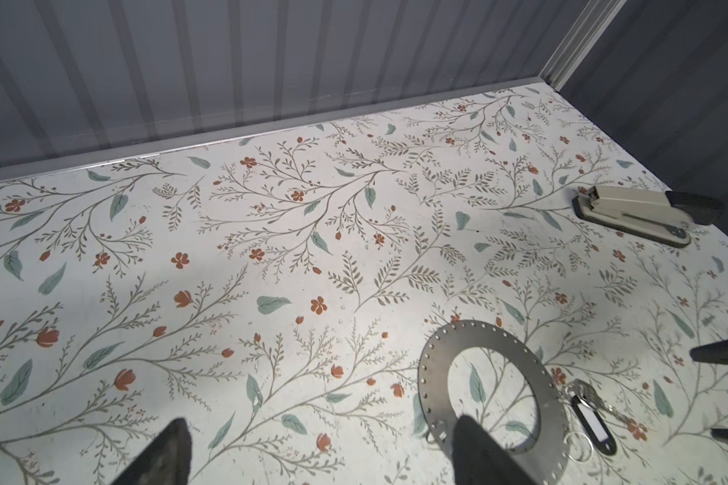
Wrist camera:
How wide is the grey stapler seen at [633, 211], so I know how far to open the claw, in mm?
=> ~59 mm
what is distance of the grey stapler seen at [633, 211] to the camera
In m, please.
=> ~0.435 m
